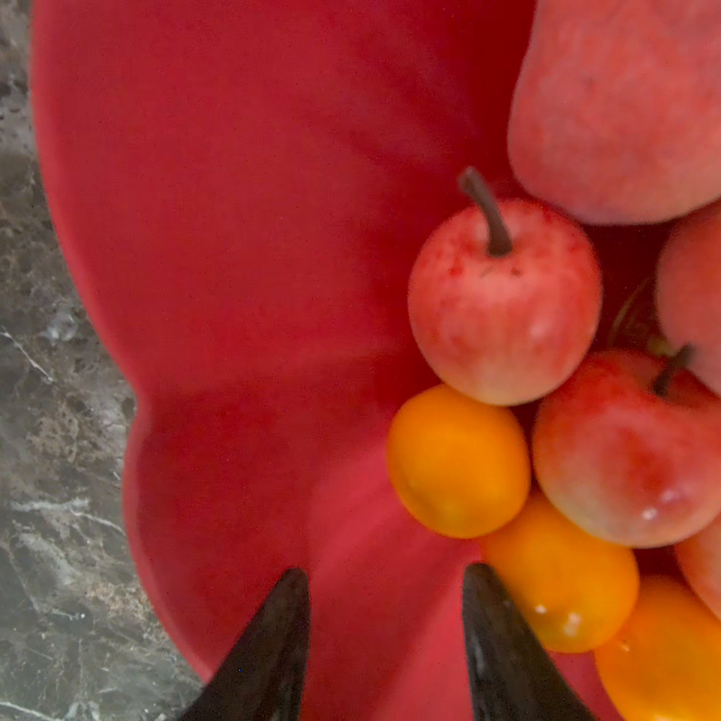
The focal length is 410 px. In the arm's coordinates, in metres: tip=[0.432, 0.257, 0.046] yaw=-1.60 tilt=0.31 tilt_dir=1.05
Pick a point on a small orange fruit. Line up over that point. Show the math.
Small orange fruit: pixel (678, 669)
Spot straight below the gripper: (394, 569)
Error right in the image ≈ 0.061 m
Error up in the image ≈ -0.006 m
Image right, in the arm's axes = (cos(yaw), sin(yaw)) = (cos(-1.60), sin(-1.60)) = (-0.029, -1.000)
Image up, in the arm's axes = (-sin(yaw), cos(yaw)) = (1.000, -0.029)
Move = error right · image right + error up · image up = 0.061 · (-0.029, -1.000) + (-0.006) · (1.000, -0.029) = (-0.008, -0.061) m
Target = tip + move = (0.432, 0.257) + (-0.008, -0.061) = (0.424, 0.196) m
Distance to move = √((-0.008)² + (-0.061)²) = 0.062 m
Lined up already (within 0.02 m)? 0.062 ≥ 0.02, so no
